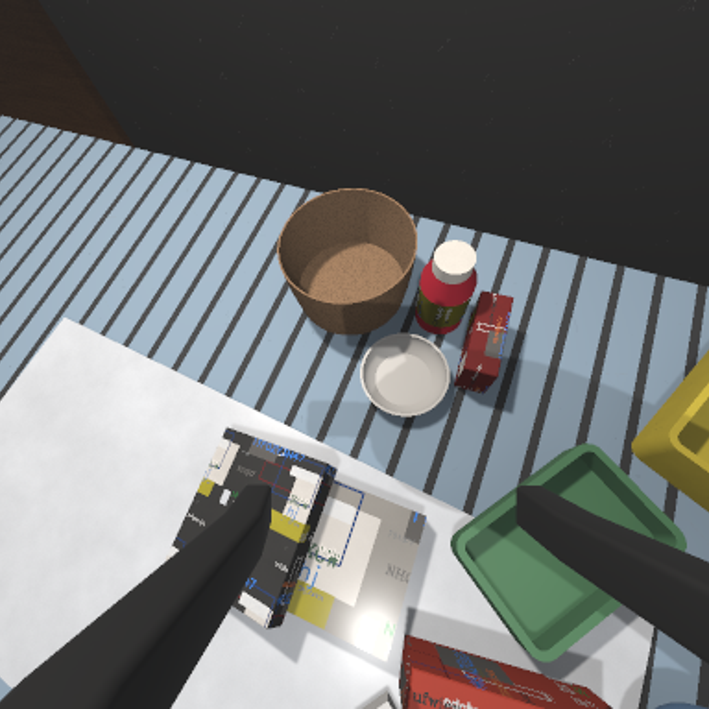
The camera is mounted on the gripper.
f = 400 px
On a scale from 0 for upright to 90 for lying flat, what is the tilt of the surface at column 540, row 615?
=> 90 degrees
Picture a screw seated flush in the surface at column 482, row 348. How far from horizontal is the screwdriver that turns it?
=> 90 degrees
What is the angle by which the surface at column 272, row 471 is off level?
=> 17 degrees
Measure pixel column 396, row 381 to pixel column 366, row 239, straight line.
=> 0.152 metres
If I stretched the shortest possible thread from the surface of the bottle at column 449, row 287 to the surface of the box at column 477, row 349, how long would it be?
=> 0.006 metres
